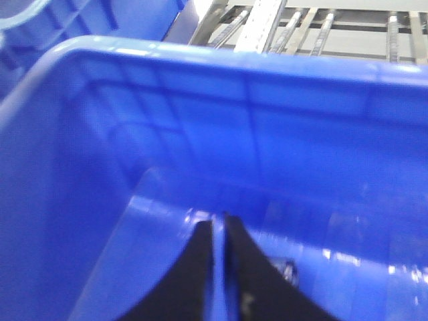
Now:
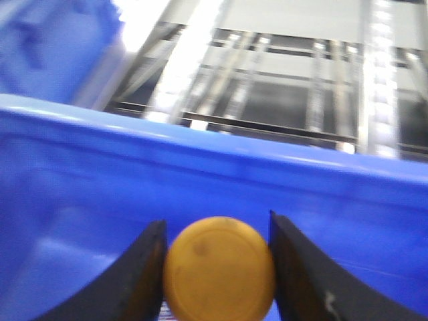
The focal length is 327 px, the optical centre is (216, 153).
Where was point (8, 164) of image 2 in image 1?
[100, 114]
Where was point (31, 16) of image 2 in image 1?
out of view
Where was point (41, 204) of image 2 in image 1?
[128, 161]
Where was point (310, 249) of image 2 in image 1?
on the gripper
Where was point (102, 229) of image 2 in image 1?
[187, 190]
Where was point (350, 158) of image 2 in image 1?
out of view
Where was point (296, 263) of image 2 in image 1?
on the gripper
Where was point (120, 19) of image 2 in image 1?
out of view
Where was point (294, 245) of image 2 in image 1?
on the gripper
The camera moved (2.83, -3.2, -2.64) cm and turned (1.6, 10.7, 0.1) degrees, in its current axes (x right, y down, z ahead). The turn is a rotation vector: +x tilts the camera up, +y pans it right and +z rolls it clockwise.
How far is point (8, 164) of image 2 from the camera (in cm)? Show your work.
Match in image 1: (100, 114)
Lens distortion: small
Without the rotation = (100, 114) rotated by (-1.6, -10.7, -0.1) degrees = (26, 120)
Parallax in y = 120 − 164 = -44 px
Pixels from centre = 120 − 153 = -33 px
Depth = (focal length × move down − pixels from centre × move ahead) ÷ parallax = (327 × (-3.2) − (-33) × (-2.64)) ÷ (-44) = (-1046.4 − 87.12) ÷ (-44) = -1133.52 ÷ (-44) = 25.8 cm
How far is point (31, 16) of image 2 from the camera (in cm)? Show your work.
Match in image 1: out of view, so can't triangulate
Depth ≈ 32.8 cm
